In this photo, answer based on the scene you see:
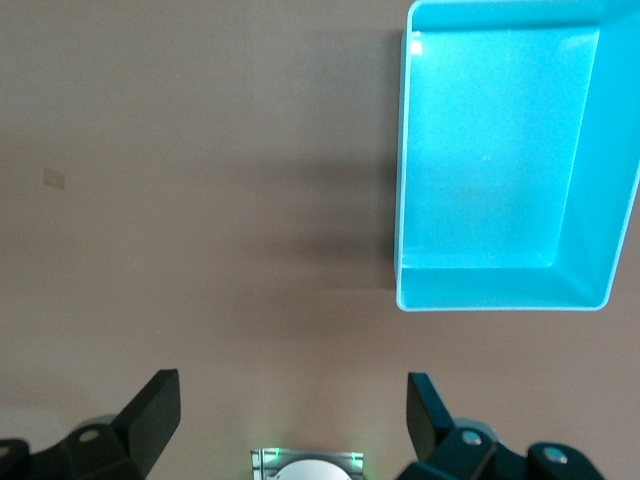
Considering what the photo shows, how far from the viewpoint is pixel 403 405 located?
61.5cm

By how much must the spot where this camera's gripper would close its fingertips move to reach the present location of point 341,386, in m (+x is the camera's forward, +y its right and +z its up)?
(0.445, 0.041, -0.169)

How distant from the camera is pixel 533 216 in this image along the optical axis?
1.654 ft

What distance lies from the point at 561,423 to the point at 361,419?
1.052 feet

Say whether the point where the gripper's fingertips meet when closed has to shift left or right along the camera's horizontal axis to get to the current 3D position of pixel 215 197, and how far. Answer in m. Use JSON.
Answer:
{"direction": "left", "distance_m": 0.131}

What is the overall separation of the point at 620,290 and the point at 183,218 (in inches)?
24.08

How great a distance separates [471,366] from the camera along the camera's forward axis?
1.922 feet

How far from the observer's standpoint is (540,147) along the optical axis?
0.475 meters

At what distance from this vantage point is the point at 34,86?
47.6 centimetres

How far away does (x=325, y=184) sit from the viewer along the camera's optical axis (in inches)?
19.73

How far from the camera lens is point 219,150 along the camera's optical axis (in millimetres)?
492

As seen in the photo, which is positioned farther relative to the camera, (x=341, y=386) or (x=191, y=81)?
(x=341, y=386)

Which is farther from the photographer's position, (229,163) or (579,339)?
(579,339)

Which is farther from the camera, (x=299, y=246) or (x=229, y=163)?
(x=299, y=246)

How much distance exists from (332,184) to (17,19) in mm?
417

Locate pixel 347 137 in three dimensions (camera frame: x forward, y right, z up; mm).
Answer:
(481, 31, 129)

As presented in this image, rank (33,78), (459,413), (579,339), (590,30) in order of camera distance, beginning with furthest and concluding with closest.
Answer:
(459,413) > (579,339) > (33,78) > (590,30)

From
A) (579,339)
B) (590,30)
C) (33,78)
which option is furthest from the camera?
(579,339)

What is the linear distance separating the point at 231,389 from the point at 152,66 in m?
0.479

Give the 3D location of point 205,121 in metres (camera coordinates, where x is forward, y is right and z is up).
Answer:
(0.481, -0.146, 0.150)

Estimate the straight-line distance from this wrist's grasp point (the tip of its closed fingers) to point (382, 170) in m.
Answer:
0.371

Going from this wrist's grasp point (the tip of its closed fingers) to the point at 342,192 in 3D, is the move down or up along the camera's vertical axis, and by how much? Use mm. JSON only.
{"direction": "up", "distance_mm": 123}

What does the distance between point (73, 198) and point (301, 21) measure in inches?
14.90

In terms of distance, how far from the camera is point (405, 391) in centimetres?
60.6

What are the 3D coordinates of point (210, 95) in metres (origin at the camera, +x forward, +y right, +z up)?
(0.470, -0.137, 0.178)

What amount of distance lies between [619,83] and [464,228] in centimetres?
22.3

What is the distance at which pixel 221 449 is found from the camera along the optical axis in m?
0.665
